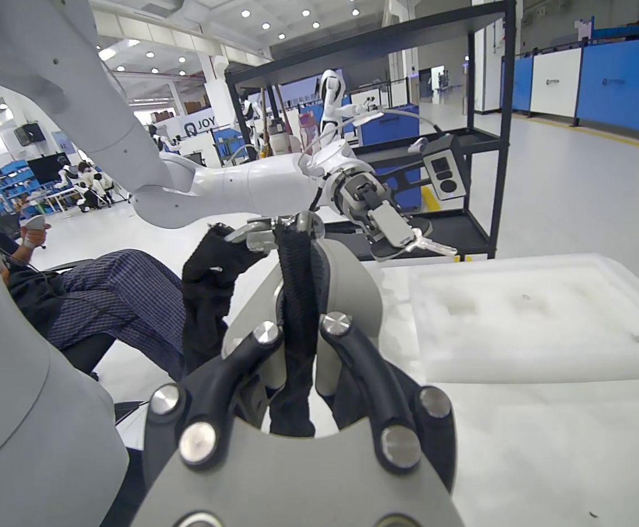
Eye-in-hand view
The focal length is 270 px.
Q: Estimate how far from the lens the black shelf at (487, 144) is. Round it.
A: roughly 0.76 m
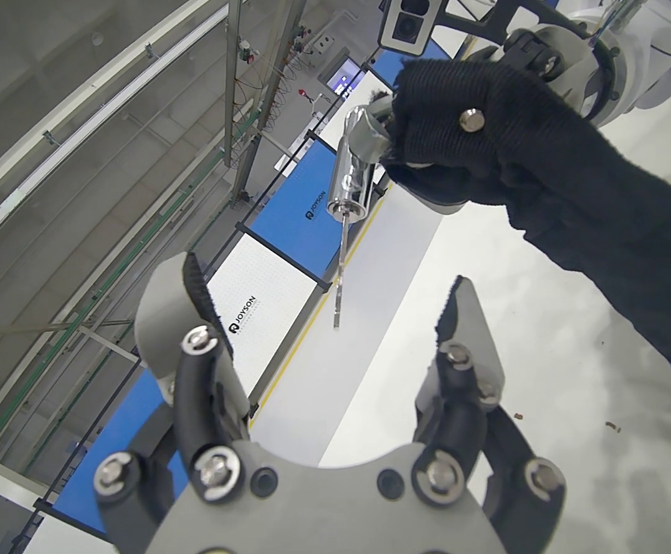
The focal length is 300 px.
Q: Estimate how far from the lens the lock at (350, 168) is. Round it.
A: roughly 0.13 m
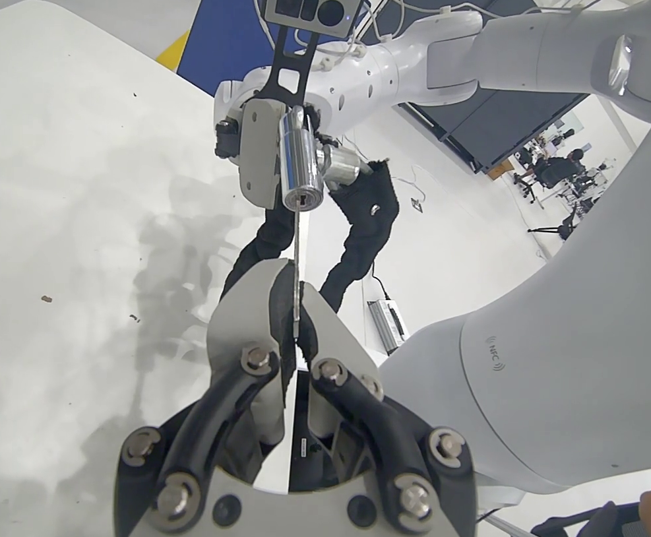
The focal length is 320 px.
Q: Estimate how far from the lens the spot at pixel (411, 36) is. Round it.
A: roughly 0.45 m
